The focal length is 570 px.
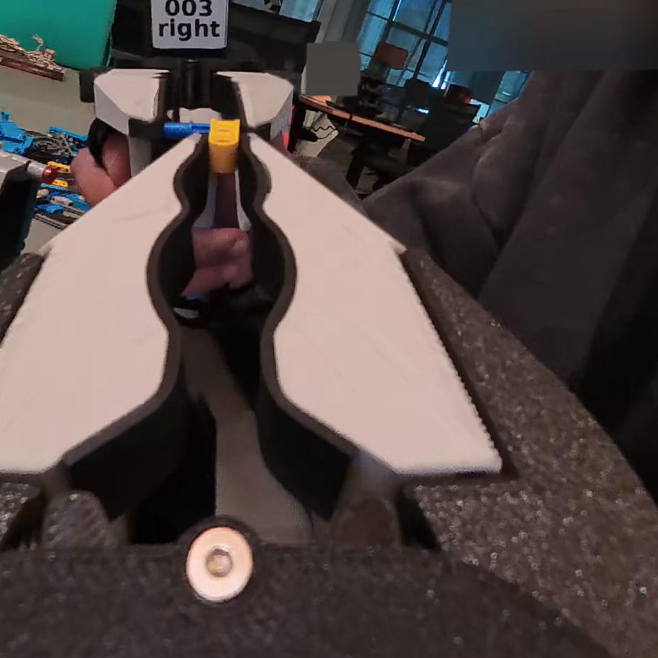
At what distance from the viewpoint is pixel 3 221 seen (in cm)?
22.0

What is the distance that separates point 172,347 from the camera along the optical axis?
78 mm

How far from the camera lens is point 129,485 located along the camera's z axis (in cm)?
7.4

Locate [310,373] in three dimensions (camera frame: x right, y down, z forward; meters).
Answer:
(-0.003, 0.005, 0.079)

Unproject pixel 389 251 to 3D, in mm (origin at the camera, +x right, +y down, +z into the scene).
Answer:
(9, -14, 98)

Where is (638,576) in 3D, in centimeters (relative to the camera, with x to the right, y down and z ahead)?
(2.8, 2.2, 6.7)

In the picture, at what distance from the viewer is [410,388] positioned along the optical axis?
79 millimetres

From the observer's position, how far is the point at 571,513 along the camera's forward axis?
71 mm

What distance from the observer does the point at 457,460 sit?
73mm

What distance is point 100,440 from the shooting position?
0.219 ft

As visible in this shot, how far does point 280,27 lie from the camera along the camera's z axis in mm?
1476

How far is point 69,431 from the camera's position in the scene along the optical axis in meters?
0.067

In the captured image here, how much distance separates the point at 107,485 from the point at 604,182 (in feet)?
1.056
